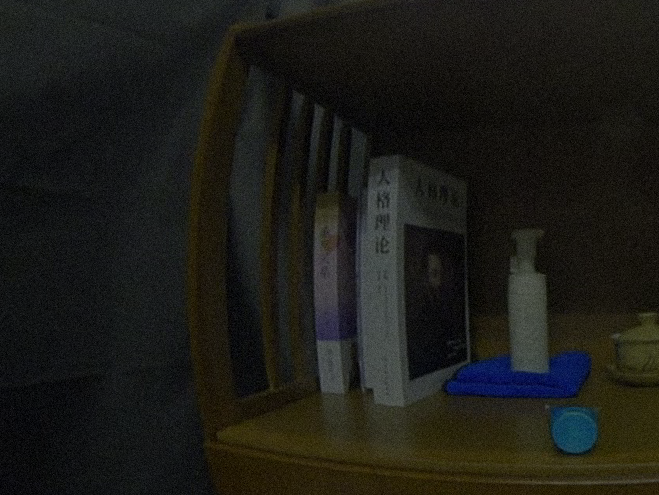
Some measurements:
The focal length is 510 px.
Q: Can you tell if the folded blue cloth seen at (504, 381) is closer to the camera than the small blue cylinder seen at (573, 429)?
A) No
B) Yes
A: A)
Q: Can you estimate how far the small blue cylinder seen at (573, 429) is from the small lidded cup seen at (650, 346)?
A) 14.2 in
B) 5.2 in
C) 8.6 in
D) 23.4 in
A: C)
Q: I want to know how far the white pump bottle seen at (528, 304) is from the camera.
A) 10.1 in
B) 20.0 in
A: B)
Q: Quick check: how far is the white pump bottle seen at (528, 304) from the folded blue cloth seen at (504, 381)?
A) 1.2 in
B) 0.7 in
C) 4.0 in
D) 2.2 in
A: C)
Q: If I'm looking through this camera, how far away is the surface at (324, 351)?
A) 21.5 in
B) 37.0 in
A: A)
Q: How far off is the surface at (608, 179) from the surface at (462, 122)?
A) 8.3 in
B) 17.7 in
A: A)
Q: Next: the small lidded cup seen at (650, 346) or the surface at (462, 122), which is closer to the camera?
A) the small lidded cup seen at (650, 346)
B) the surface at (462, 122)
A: A)
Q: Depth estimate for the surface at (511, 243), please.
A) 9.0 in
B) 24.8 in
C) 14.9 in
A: B)
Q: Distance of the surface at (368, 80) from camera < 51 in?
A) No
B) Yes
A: B)
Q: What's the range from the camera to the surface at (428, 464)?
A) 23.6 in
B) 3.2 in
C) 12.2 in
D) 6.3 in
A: C)
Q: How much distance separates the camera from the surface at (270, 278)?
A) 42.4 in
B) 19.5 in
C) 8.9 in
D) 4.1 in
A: B)
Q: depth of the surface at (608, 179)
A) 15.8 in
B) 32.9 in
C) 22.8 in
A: C)
